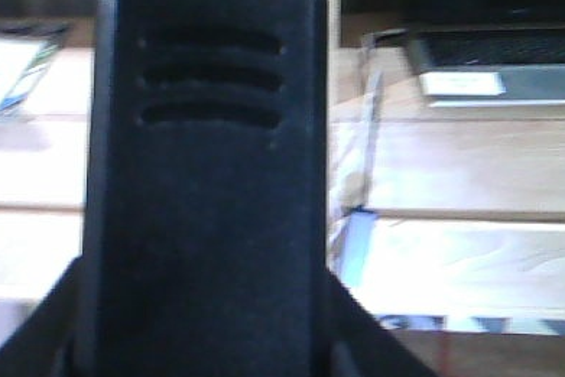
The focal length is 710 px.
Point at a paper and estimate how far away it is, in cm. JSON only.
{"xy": [435, 83], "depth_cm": 85.5}
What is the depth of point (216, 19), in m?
0.105
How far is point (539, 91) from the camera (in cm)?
82.1
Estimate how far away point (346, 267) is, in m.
0.765
